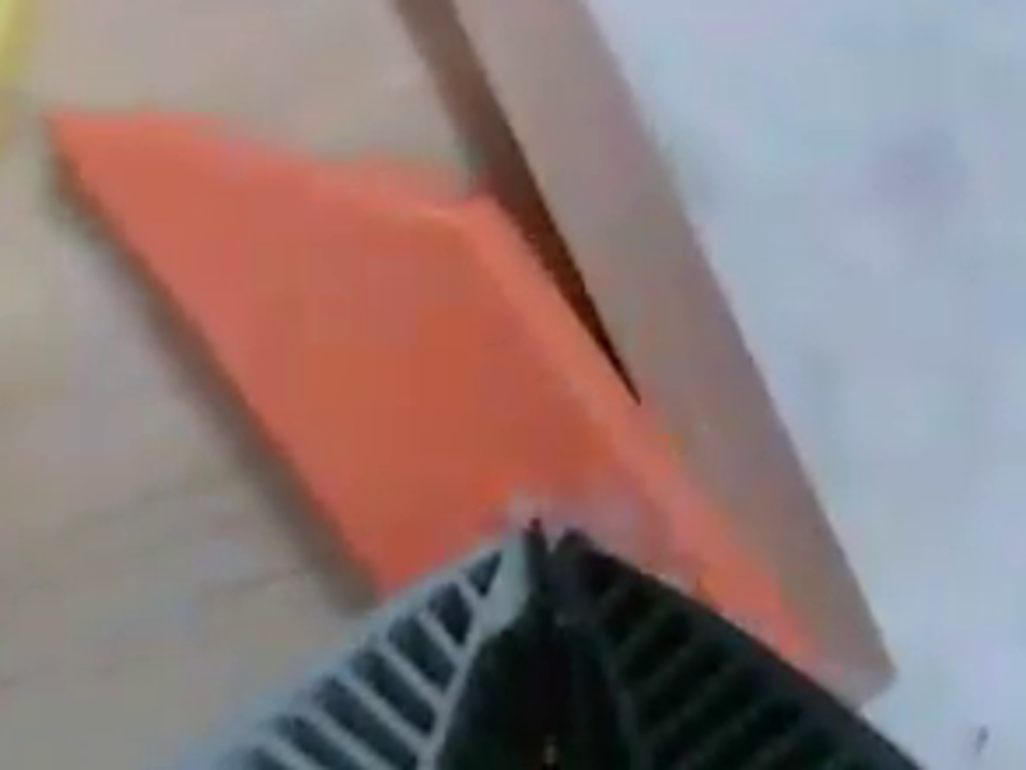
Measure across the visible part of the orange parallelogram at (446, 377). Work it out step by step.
Actual span ≈ 2.7 cm
Edges: (299, 489), (562, 291)
Span in pixels = √((562 - 299)² + (489 - 291)²) = 329 px
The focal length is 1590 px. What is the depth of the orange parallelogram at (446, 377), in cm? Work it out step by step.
Distance = focal length · actual span / span in pixels = 1590 · 2.7 / 329 = 13.0 cm
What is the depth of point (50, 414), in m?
0.13
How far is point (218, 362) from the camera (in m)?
0.13
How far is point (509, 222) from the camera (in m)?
0.13
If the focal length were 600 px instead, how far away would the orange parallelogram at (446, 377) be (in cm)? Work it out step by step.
Distance = focal length · actual span / span in pixels = 600 · 2.7 / 329 = 4.9 cm
